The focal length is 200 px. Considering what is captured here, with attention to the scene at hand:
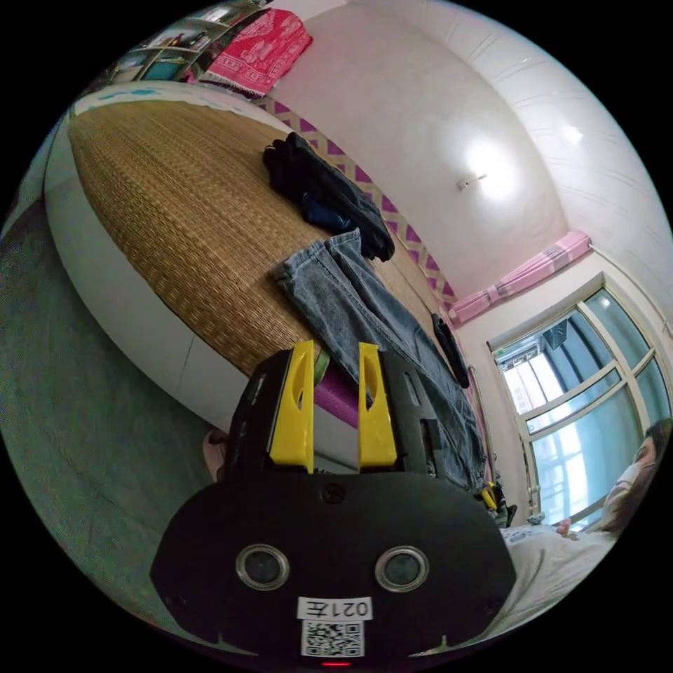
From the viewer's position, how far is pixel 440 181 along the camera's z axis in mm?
1547

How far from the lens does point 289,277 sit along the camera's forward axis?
0.220 meters

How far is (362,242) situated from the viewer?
549 millimetres

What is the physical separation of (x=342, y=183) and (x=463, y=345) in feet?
7.485

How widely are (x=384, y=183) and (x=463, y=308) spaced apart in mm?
1754

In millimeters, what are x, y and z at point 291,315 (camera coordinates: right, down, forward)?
(-57, -34, 235)

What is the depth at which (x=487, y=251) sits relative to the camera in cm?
187.3

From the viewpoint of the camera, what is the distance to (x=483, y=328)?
78.41 inches

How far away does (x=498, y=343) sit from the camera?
72.05 inches

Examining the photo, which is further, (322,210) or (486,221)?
(486,221)

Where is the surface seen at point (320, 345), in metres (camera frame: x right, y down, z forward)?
(-0.023, 0.003, 0.249)

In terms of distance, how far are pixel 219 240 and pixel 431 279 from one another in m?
2.667

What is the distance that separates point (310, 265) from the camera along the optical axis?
1.006 ft

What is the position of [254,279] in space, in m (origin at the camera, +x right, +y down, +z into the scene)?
(-0.099, -0.074, 0.214)

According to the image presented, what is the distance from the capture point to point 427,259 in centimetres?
220.5

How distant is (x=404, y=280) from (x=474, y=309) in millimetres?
1792

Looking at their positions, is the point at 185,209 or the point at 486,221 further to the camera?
the point at 486,221

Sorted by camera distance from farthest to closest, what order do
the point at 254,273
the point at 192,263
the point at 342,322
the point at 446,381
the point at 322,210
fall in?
the point at 446,381
the point at 322,210
the point at 342,322
the point at 254,273
the point at 192,263

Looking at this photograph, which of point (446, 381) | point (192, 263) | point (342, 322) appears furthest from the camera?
point (446, 381)

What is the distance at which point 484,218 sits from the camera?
5.411 feet

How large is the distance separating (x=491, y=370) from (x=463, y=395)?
1177 millimetres

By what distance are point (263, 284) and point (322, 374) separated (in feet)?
0.431

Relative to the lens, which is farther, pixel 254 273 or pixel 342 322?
pixel 342 322
